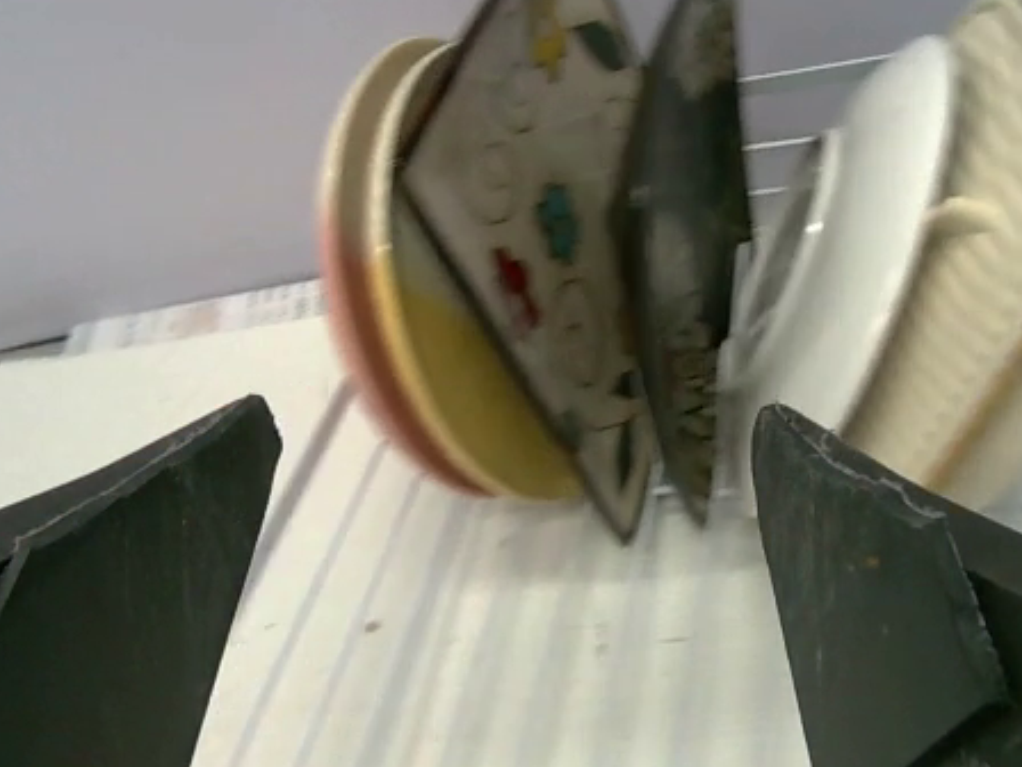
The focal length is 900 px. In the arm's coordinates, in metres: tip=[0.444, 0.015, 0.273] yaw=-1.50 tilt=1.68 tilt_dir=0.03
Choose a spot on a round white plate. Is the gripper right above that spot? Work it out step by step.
Round white plate: at (817, 313)
Spot straight below the gripper: below the image
Error right in the image ≈ 0.067 m
Error up in the image ≈ 0.116 m
Image right, in the arm's axes = (cos(yaw), sin(yaw)) = (cos(-1.50), sin(-1.50)) = (0.071, -0.997)
Image up, in the arm's axes = (-sin(yaw), cos(yaw)) = (0.997, 0.071)
Move = error right × image right + error up × image up = 0.067 × (0.071, -0.997) + 0.116 × (0.997, 0.071) = (0.120, -0.059) m
New position = tip + move = (0.444, 0.015) + (0.120, -0.059) = (0.564, -0.044) m
Distance to move = √(0.120² + (-0.059)²) = 0.134 m
Lined up (within 0.02 m)? 0.134 ≥ 0.02, so no
